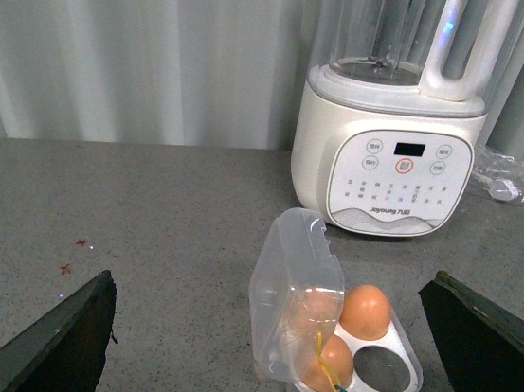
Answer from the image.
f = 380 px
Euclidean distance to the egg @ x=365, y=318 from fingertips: 23.3 centimeters
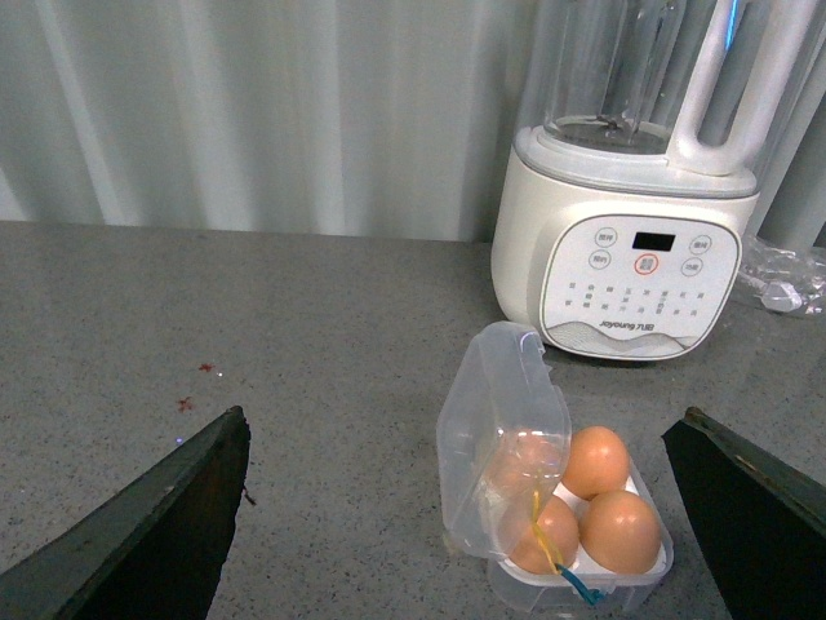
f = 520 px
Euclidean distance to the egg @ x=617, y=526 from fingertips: 20.8 centimeters
